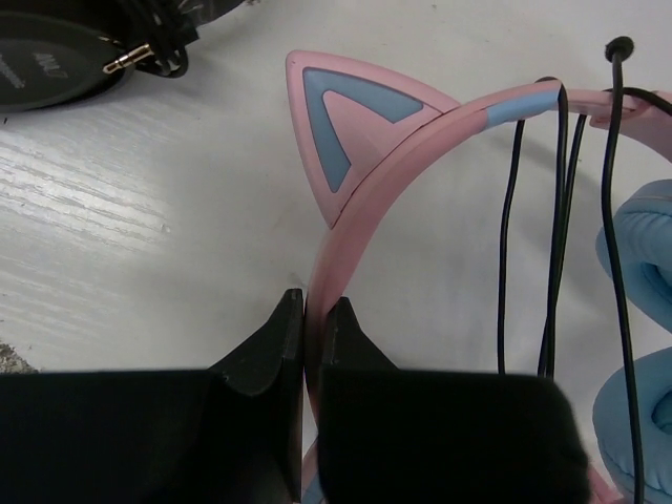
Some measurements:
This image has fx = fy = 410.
Which is the closer of the two, the spot at (424, 211) or the pink cat-eared headband located at (420, 137)? -> the pink cat-eared headband located at (420, 137)
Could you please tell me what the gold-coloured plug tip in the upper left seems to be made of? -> It seems to be metal.
Give the range difference of the spot at (261, 292) relative to the spot at (172, 21). -> 6.5cm
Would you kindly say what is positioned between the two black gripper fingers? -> Part of the pink band.
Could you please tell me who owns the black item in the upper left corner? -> Sorry, the photo can't show that.
Let me check the distance from the spot at (121, 152) to the pink cat-eared headband located at (420, 137). -> 11.3cm
